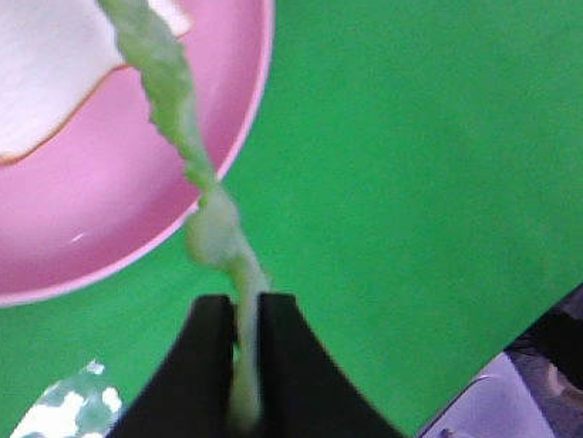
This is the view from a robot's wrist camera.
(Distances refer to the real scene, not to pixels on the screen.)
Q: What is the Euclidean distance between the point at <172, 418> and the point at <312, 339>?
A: 2.7 cm.
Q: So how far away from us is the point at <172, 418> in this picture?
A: 8.1 cm.
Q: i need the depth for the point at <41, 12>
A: 24.5 cm.
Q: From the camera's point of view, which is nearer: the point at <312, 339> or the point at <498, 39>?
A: The point at <312, 339>.
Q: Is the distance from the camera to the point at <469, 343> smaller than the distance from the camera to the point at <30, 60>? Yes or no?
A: No.
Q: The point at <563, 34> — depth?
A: 41.5 cm.
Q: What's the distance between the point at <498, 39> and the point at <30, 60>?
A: 25.8 cm.
